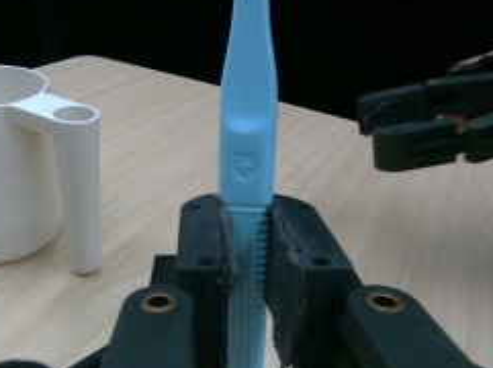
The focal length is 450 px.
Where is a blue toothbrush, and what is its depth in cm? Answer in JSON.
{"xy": [248, 80], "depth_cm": 8.7}
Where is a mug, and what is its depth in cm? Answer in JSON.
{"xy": [3, 138], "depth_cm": 21.5}
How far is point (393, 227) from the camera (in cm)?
32.9
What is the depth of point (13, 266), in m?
0.258
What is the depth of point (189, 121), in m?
0.462
